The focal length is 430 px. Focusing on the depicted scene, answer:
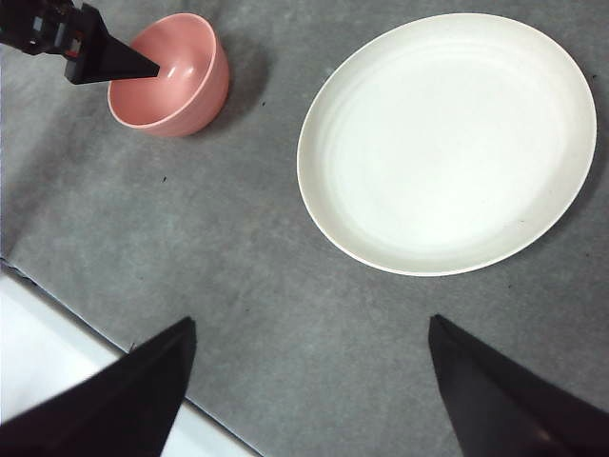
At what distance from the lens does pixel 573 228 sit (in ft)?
0.897

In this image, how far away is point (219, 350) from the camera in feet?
1.139

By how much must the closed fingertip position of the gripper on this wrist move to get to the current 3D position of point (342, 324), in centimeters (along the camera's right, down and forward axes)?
(2.1, 4.1, 19.0)

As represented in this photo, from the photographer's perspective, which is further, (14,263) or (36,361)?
(14,263)

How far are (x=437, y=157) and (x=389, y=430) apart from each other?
193 millimetres

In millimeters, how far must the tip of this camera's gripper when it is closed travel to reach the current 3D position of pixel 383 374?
188

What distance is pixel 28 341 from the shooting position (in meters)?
0.437

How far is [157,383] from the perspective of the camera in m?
0.098

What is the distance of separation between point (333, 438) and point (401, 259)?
129mm

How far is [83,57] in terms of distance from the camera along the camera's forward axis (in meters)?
0.378

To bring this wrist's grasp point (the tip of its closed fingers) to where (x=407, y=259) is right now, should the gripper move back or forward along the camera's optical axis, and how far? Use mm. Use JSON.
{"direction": "forward", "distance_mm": 175}

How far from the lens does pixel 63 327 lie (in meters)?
0.425

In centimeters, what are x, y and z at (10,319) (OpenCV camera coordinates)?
(-32.1, 9.8, 45.8)

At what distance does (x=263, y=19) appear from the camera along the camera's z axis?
17.88 inches

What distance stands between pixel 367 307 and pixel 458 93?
0.581ft

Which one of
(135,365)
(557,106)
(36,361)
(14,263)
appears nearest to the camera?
(135,365)

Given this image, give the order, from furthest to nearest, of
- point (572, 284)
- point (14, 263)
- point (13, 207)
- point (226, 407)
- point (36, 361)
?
1. point (13, 207)
2. point (14, 263)
3. point (36, 361)
4. point (226, 407)
5. point (572, 284)

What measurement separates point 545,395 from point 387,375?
0.726ft

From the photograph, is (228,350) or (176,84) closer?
(228,350)

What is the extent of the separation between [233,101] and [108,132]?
0.553ft

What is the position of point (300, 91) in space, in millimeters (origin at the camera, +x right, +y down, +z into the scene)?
(-11, -126, 401)

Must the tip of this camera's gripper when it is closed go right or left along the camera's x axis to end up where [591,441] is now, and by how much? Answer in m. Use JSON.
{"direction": "right", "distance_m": 0.042}

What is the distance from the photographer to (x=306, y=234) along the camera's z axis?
0.349 meters

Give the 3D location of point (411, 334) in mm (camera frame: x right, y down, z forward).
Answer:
(68, 73, 292)

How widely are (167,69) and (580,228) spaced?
1.357 feet

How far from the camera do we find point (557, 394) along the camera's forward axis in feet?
0.263

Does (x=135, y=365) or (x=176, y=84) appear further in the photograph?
(x=176, y=84)
